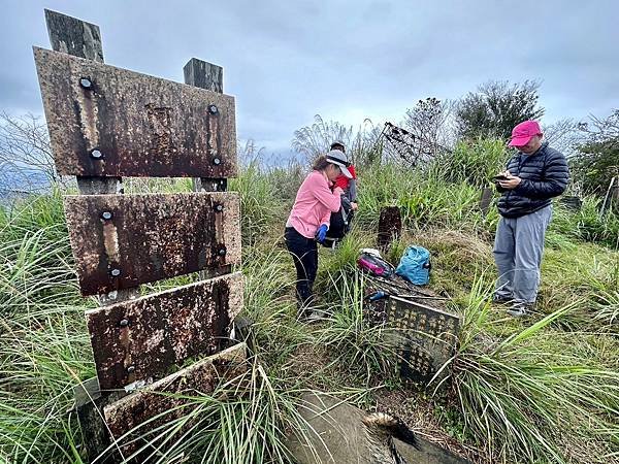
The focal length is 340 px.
As seen in the photo, which lies farther from the camera: the wooden post at pixel [89, 390] or the person in gray jacket? Use a full sentence.
Looking at the wooden post at pixel [89, 390] and the person in gray jacket, the one further back is the person in gray jacket.

Width of the blue backpack please. Give it in feet. Tell me briefly.
The breadth of the blue backpack is about 1.1 feet.

check: width of the person in gray jacket < 2 feet?
Yep.

need width of the wooden post at pixel [89, 390]
Give it in feet. Use a full sentence.
Measured across, the wooden post at pixel [89, 390] comes to 0.5 feet.

Could you tell me how long the person in gray jacket is in the real world (feet)? Use a full sentence.
In real life, the person in gray jacket is about 5.3 feet long.

